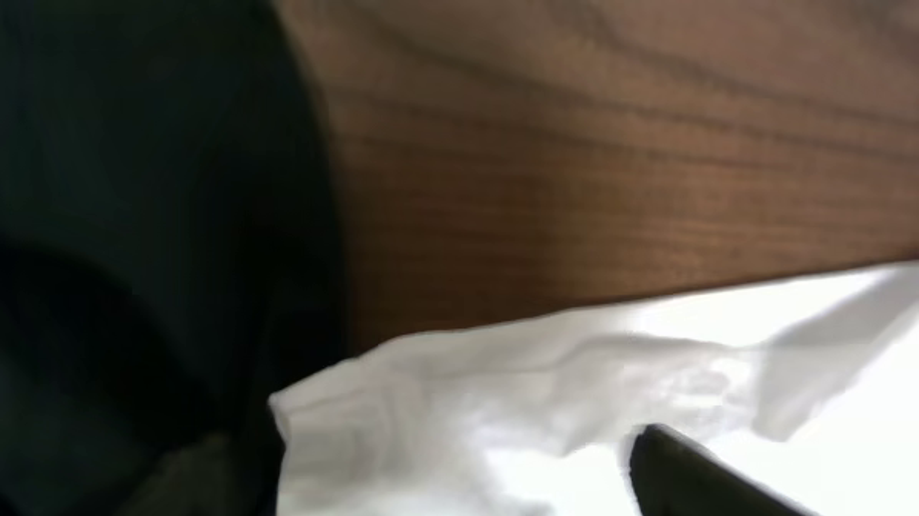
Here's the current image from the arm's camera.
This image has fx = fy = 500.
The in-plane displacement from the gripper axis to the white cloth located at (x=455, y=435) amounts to 0.8 cm to the right and 3.4 cm down.
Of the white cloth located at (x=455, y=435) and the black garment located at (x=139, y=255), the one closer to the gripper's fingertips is the white cloth.
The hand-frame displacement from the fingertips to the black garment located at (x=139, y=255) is 7.5 cm to the left, 2.1 cm up and 4.7 cm forward.
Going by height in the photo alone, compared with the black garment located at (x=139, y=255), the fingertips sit lower.
